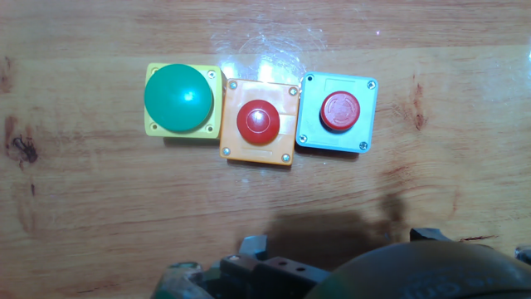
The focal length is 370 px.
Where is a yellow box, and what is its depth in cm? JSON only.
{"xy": [207, 131], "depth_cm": 36.3}
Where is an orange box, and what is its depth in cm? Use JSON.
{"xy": [260, 108], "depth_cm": 34.2}
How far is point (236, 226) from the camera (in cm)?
43.1
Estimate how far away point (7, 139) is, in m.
0.430
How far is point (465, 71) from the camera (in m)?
0.426
